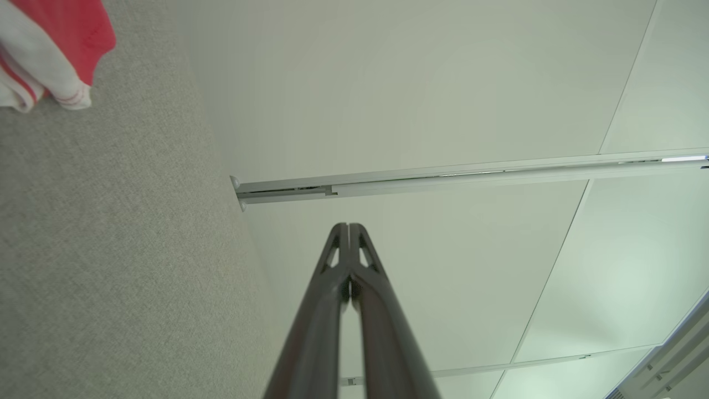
The estimated depth of point 460,139 from the camera is 0.71 m.
The estimated depth of point 490,288 from the camera is 1.02 m.
The estimated depth of point 544,286 from the camera is 1.04 m.
The estimated depth of point 271,57 from the camera is 0.58 m.
The estimated depth of point 300,74 from the camera is 0.60 m.
